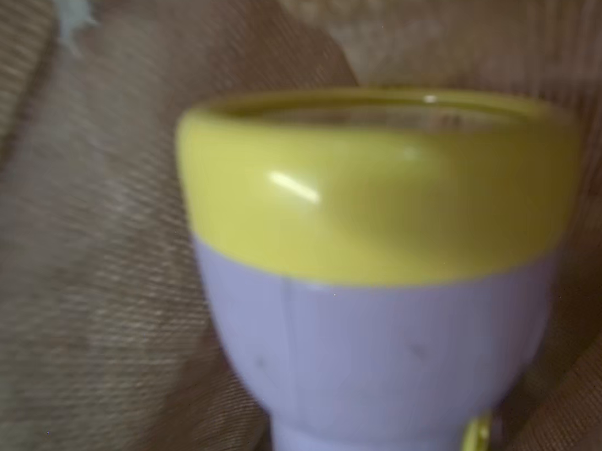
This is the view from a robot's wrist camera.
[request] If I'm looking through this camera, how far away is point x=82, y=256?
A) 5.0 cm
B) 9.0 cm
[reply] B)
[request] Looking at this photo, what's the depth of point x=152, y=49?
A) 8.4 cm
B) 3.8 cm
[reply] A)
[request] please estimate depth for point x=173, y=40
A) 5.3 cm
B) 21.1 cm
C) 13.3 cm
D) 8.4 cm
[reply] D)
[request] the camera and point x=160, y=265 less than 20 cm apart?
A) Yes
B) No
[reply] A)
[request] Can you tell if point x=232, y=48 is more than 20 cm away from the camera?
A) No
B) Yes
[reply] A)
